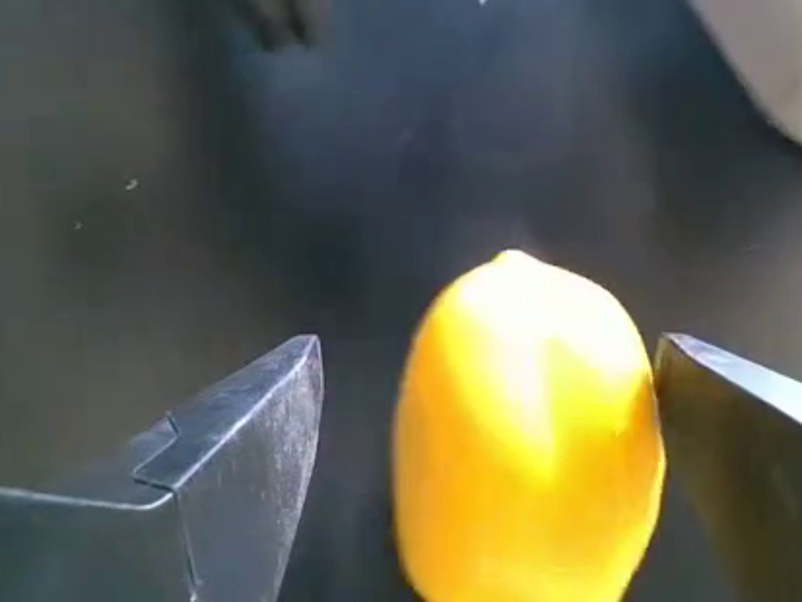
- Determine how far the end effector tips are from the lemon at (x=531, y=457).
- 0.7 in
